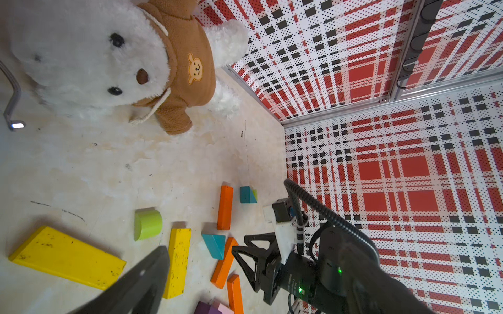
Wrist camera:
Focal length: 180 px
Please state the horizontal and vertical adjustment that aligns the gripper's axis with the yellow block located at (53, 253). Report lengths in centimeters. 18.6 centimetres to the left, 6.2 centimetres down
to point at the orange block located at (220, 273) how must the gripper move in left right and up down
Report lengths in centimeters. 6.6 centimetres to the left, 26.7 centimetres down
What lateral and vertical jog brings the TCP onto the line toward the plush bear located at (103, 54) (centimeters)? 13.7 centimetres to the left, 9.3 centimetres up
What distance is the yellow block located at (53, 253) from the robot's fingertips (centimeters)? About 20.1 centimetres
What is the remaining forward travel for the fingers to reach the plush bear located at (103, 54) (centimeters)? About 12.0 centimetres
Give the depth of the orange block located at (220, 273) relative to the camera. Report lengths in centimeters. About 35.1 centimetres
